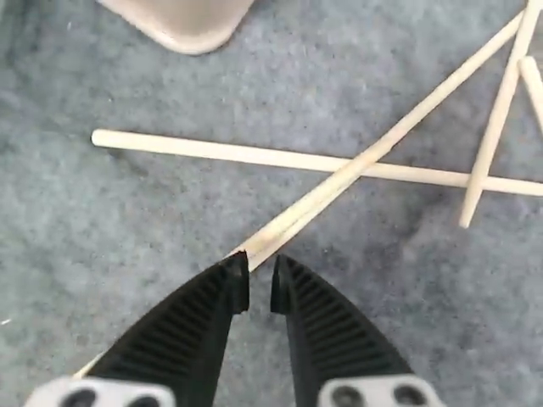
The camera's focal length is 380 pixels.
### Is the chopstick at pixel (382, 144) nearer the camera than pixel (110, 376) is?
no

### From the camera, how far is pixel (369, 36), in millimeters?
About 159 millimeters from the camera.

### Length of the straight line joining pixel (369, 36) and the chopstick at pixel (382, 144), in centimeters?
About 4.6 centimeters.

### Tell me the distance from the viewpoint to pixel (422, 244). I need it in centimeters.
It's roughly 15.8 centimeters from the lens.

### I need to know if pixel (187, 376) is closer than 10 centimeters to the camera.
yes

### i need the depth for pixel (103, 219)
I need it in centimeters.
13.9 centimeters, roughly.

